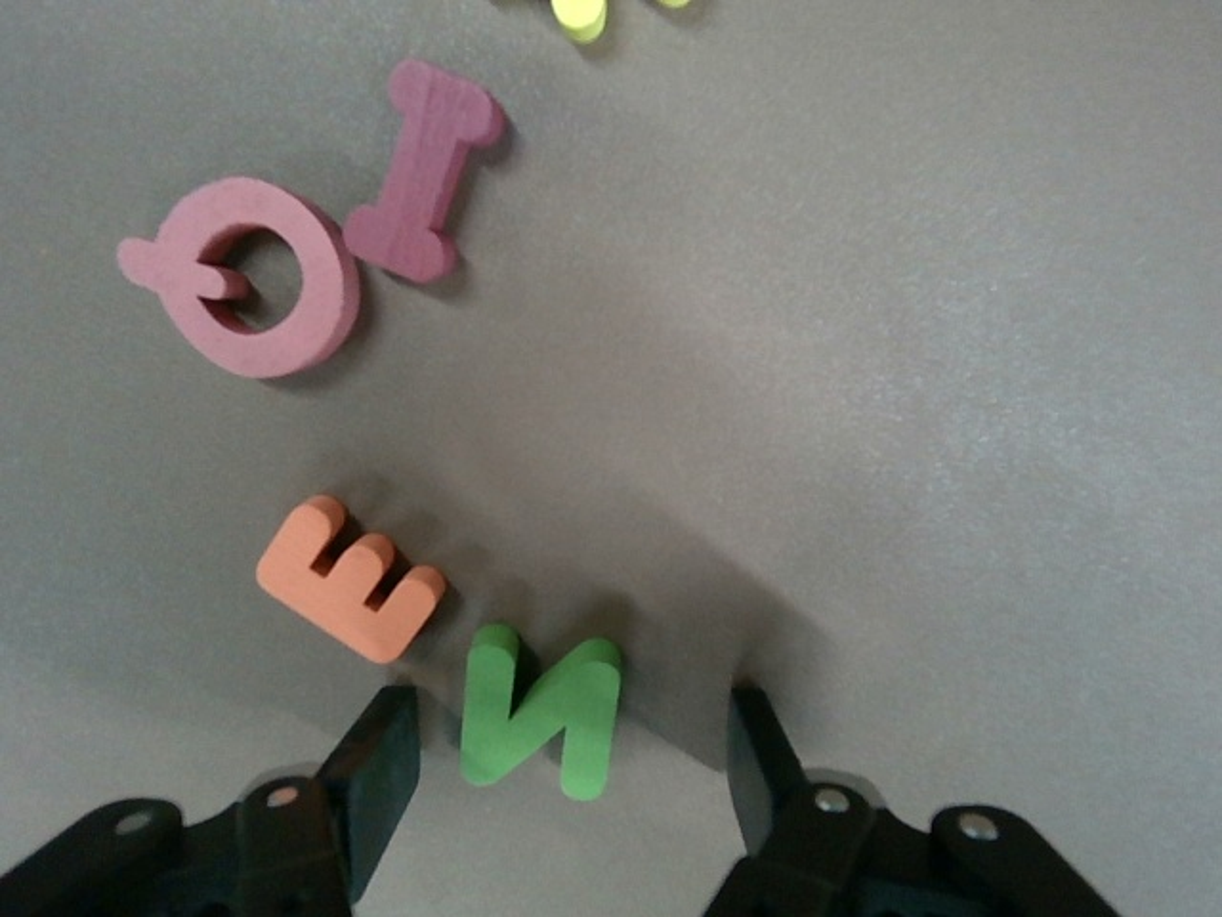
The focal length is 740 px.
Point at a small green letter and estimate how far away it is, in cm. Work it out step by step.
Pixel: (575, 696)
Endpoints: (463, 702), (613, 722)
Size in the image = sqrt((613 - 463)^2 + (722 - 702)^2) = 151 px
True size ≈ 2.9 cm
Depth = focal length * true size / size in the image = 740 * 2.9 / 151 = 14.2 cm
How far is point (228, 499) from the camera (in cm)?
14.2
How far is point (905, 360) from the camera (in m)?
0.129
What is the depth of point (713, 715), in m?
0.150
